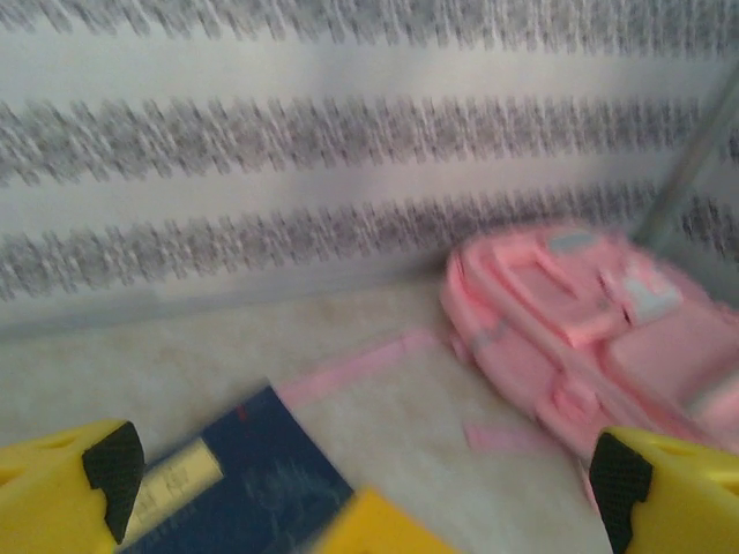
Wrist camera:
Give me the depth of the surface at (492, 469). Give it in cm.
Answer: 43.2 cm
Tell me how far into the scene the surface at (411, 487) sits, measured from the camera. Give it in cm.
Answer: 41.0 cm
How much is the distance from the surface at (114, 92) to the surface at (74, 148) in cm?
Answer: 6.8 cm
